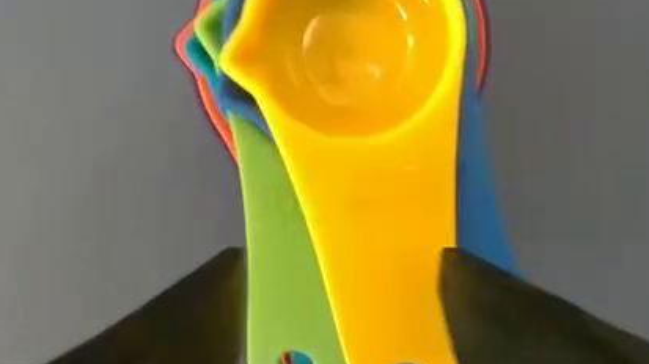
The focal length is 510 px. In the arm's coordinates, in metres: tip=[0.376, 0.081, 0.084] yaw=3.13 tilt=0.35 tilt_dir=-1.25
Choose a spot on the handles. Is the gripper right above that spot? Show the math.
Handles: pixel (344, 317)
Where the gripper would land: (347, 260)
Offset right in the picture: about -0.001 m
Offset up in the picture: about -0.015 m
Picture right, in the arm's axes = (cos(yaw), sin(yaw)) = (cos(3.13), sin(3.13)) = (-1.000, 0.012)
Picture up, in the arm's axes = (-sin(yaw), cos(yaw)) = (-0.012, -1.000)
Move = offset right * picture right + offset up * picture up = -0.001 * (-1.000, 0.012) + (-0.015) * (-0.012, -1.000) = (0.001, 0.015) m
Goal = tip + move = (0.376, 0.081) + (0.001, 0.015) = (0.377, 0.096) m
Length of the move = sqrt(0.001^2 + 0.015^2) = 0.015 m
Lined up (within 0.02 m)? 0.015 < 0.02, so yes
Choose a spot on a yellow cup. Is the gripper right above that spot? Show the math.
Yellow cup: pixel (344, 35)
Where the gripper would land: (347, 260)
Offset right in the picture: about -0.001 m
Offset up in the picture: about 0.054 m
Picture right, in the arm's axes = (cos(yaw), sin(yaw)) = (cos(3.13), sin(3.13)) = (-1.000, 0.012)
Picture up, in the arm's axes = (-sin(yaw), cos(yaw)) = (-0.012, -1.000)
Move = offset right * picture right + offset up * picture up = -0.001 * (-1.000, 0.012) + 0.054 * (-0.012, -1.000) = (0.000, -0.054) m
Goal = tip + move = (0.376, 0.081) + (0.000, -0.054) = (0.376, 0.027) m
Length of the move = sqrt(0.000^2 + (-0.054)^2) = 0.054 m
Lined up (within 0.02 m)? 0.054 >= 0.02, so no
